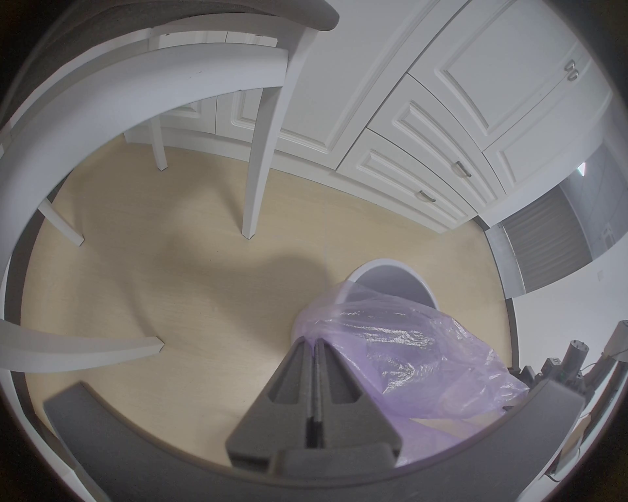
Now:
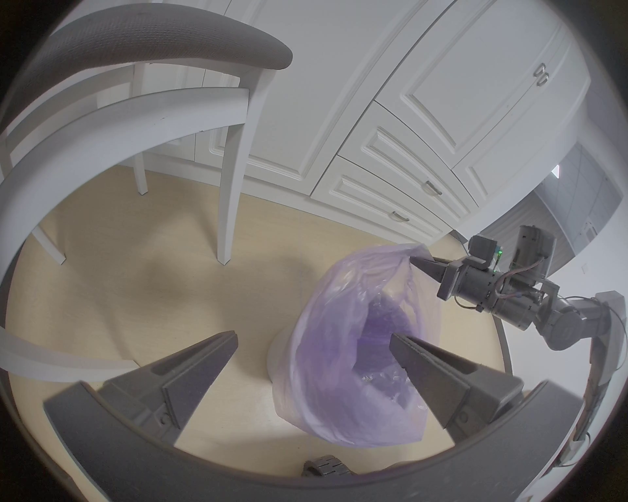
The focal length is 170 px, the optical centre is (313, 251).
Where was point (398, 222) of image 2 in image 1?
[424, 201]
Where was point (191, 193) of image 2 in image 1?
[213, 167]
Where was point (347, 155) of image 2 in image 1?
[377, 128]
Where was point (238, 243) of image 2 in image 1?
[263, 218]
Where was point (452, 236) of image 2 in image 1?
[475, 222]
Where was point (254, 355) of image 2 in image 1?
[278, 329]
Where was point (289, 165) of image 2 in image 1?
[315, 138]
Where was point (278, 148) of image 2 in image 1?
[305, 119]
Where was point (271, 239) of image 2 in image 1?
[296, 213]
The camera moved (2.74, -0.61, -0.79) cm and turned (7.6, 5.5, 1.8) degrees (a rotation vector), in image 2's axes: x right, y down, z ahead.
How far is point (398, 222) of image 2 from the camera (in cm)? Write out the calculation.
Same point in image 1: (424, 201)
Lens distortion: too large to triangulate
Depth ≈ 71.9 cm
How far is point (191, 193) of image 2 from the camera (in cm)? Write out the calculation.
Same point in image 1: (213, 167)
Lens distortion: too large to triangulate
Depth ≈ 46.2 cm
